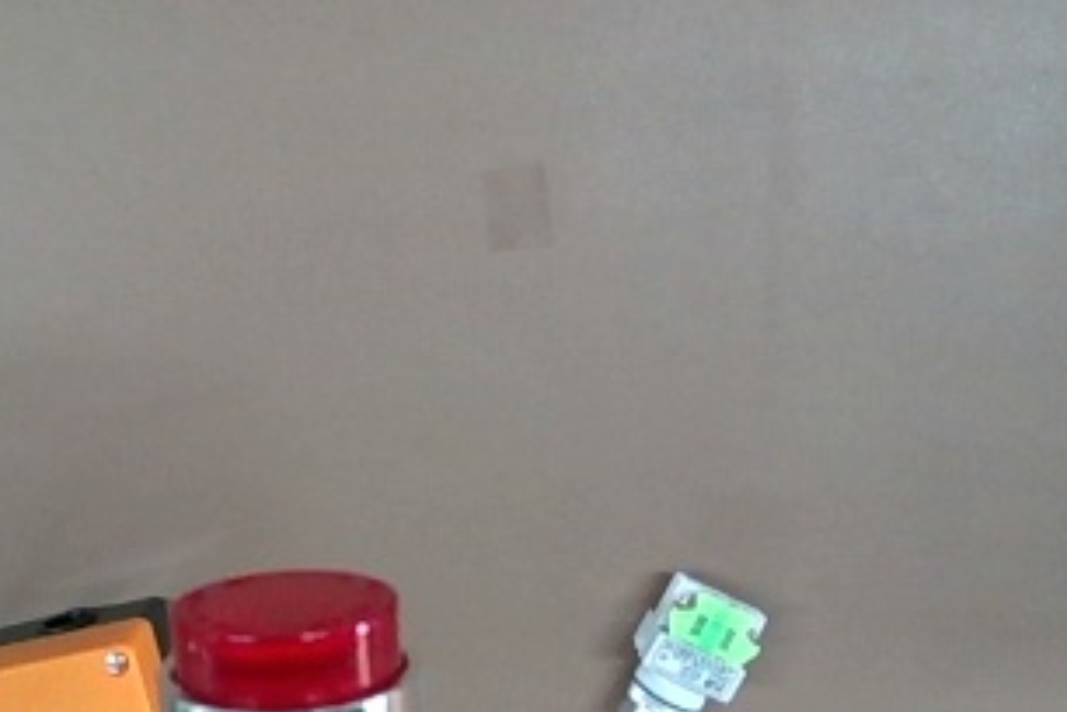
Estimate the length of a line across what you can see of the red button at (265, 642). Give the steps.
Actual size ≈ 2.2 cm
Opposite edges: (177, 650), (399, 632)
Size in pixels = √((399 − 177)² + (650 − 632)²) = 223 px
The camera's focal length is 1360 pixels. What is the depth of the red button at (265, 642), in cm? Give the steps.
Depth = focal length × actual size ÷ size in pixels = 1360 × 2.2 ÷ 223 = 13.4 cm
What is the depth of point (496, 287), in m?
0.500
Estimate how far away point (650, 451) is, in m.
0.514
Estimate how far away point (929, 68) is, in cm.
48.1
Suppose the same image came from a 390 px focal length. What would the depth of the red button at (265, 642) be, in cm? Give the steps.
Depth = focal length × actual size ÷ size in pixels = 390 × 2.2 ÷ 223 = 3.8 cm
